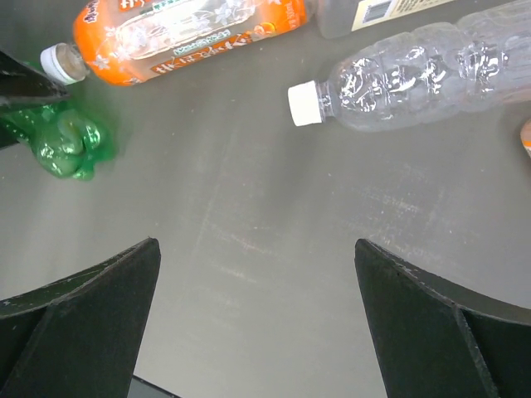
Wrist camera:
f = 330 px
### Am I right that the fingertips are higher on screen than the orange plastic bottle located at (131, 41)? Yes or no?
No

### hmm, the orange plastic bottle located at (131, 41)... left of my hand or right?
left

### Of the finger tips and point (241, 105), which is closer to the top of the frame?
Point (241, 105)

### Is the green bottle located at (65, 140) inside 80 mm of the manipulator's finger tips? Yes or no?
No

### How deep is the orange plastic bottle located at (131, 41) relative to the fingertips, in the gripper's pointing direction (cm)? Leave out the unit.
15.7

